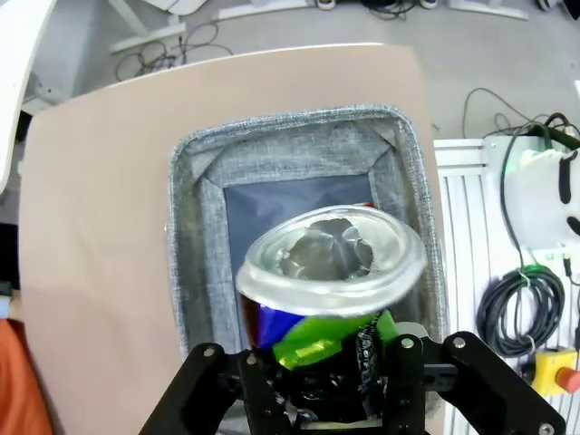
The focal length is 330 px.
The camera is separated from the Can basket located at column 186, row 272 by 31 centimeters.
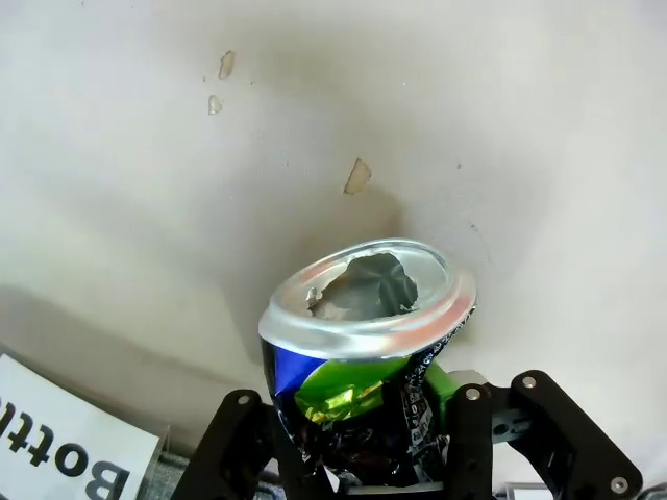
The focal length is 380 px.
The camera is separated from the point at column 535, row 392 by 10 centimeters.
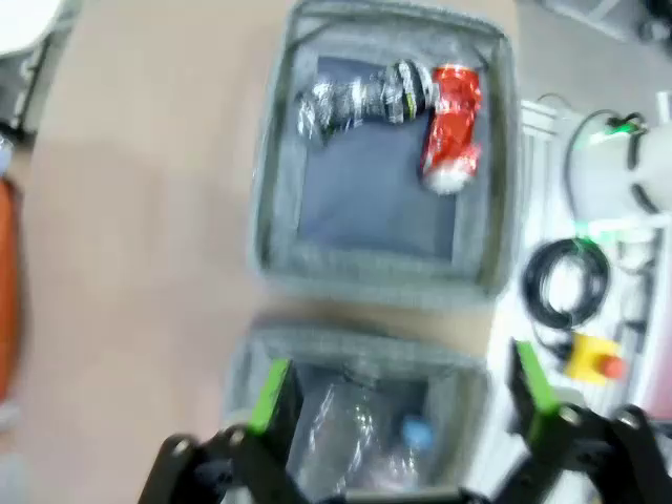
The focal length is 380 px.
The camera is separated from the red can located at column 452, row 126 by 34 centimeters.
